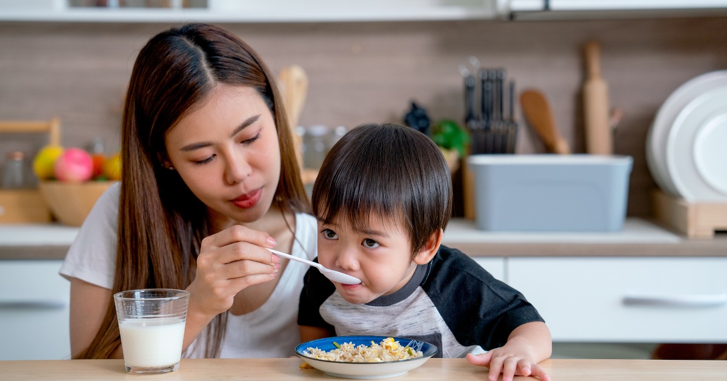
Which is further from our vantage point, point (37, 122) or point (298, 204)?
point (37, 122)

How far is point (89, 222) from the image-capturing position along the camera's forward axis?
1307 millimetres

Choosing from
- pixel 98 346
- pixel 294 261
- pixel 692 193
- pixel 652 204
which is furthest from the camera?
pixel 652 204

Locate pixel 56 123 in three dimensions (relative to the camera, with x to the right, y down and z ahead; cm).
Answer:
(-108, -24, 240)

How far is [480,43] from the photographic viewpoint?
2.43 m

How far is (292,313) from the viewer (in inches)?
52.2

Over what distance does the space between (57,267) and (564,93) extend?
1749 millimetres

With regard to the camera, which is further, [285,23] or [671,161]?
[285,23]

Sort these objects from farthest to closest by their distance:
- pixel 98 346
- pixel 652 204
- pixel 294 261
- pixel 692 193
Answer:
pixel 652 204 > pixel 692 193 > pixel 294 261 > pixel 98 346

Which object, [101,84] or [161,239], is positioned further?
[101,84]

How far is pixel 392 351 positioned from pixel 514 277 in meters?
1.11

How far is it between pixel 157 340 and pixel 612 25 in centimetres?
207

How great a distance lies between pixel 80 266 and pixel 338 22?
4.83 ft

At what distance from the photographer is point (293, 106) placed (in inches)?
90.4

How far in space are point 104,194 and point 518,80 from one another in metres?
1.56

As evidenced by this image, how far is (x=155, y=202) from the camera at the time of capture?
1.20 m

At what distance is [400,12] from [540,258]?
0.95 m

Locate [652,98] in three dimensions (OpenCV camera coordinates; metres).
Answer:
(1.02, -0.32, 2.42)

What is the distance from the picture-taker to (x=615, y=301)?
185 cm

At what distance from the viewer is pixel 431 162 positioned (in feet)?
3.36

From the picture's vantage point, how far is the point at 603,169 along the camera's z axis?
1.99 meters

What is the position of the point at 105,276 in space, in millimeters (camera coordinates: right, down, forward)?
(-470, 157, 1245)

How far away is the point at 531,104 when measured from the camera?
7.86 ft
